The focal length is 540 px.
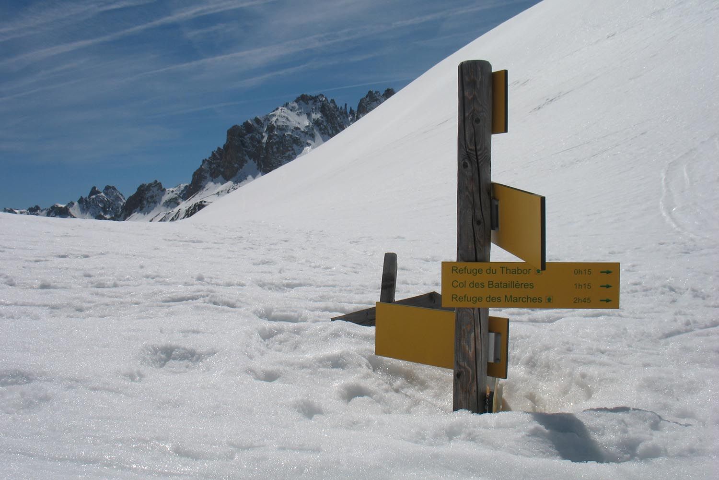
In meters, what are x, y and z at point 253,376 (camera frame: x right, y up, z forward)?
(-0.72, -0.94, 3.70)

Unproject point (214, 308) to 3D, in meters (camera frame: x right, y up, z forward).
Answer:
(-1.42, -0.67, 5.28)

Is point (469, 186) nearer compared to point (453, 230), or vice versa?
point (469, 186)

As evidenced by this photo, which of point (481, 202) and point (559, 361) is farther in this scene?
point (559, 361)

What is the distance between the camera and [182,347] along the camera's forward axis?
13.3ft

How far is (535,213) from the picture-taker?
267cm

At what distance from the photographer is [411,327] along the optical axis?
360 cm

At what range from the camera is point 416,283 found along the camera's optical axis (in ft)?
23.0

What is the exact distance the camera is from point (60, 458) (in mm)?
2375

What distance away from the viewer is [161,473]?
2.32 m

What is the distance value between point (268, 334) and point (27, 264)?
151 inches

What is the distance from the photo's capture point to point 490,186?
3260mm

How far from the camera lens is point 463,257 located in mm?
3258

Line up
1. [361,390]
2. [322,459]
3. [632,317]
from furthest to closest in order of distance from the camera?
[632,317] > [361,390] > [322,459]

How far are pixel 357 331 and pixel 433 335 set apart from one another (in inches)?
50.4

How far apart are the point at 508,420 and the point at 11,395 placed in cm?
277

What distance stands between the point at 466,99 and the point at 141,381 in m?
2.69

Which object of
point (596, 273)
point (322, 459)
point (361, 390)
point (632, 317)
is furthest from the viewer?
point (632, 317)

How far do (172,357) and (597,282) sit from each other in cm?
292

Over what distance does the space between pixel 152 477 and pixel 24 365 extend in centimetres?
170

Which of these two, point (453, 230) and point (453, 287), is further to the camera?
point (453, 230)

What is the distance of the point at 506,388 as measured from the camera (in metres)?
4.01

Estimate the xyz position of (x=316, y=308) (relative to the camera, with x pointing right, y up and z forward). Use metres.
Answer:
(-0.44, -0.71, 5.56)
